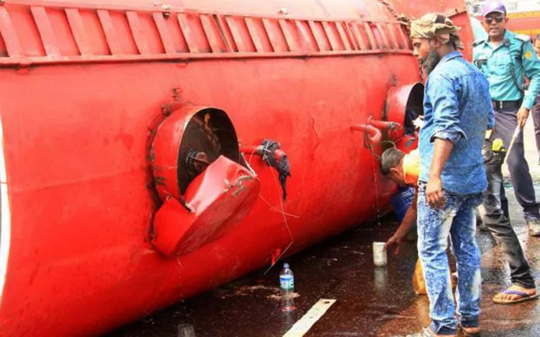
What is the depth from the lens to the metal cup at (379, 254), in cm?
563.7
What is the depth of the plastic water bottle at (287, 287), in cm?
496.5
